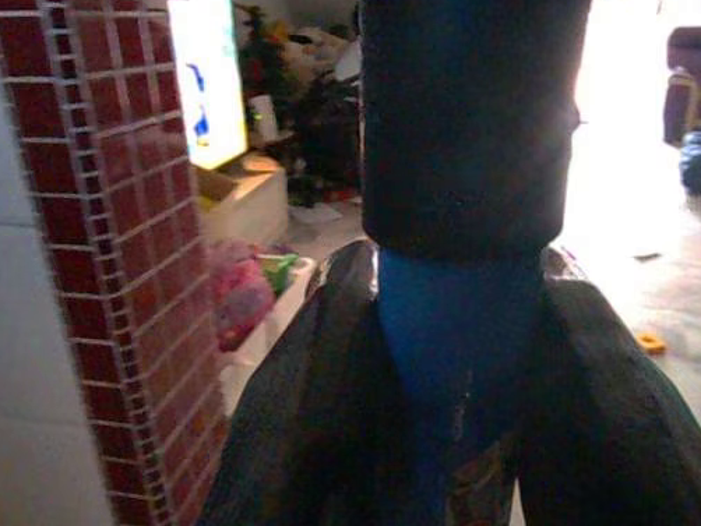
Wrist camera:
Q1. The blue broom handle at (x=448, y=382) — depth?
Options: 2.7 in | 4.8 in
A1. 2.7 in

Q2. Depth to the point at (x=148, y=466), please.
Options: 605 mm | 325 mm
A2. 605 mm

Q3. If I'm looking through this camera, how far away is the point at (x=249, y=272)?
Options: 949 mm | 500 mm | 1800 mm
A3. 949 mm

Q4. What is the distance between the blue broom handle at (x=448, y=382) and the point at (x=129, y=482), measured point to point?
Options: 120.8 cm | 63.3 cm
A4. 63.3 cm

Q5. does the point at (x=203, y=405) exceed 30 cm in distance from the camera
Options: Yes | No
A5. Yes

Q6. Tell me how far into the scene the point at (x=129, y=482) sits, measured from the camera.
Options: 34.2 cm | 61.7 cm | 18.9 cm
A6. 61.7 cm

